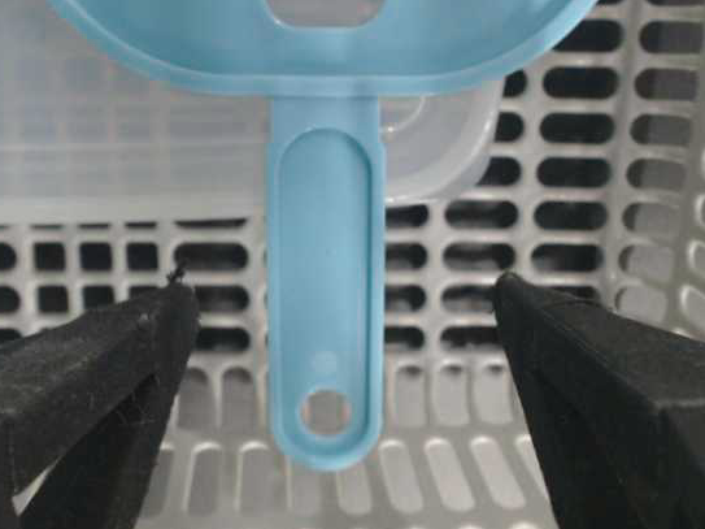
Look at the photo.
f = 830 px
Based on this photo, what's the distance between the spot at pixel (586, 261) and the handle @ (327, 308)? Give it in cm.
About 12.5 cm.
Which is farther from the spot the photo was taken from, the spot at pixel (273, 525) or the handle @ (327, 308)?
The spot at pixel (273, 525), it's more distant.
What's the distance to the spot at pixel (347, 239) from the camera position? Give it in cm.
17.8 cm or so.
